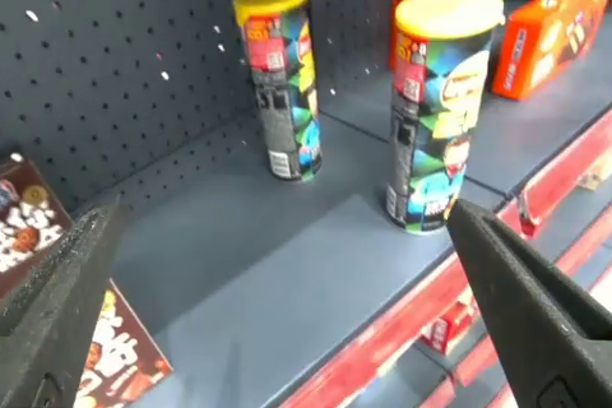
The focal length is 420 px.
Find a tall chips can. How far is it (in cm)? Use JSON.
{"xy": [272, 42], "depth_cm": 38.6}
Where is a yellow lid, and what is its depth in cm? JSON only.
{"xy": [441, 19], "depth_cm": 28.8}
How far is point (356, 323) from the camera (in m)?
0.364
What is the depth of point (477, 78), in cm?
30.9
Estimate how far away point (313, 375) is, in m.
0.340
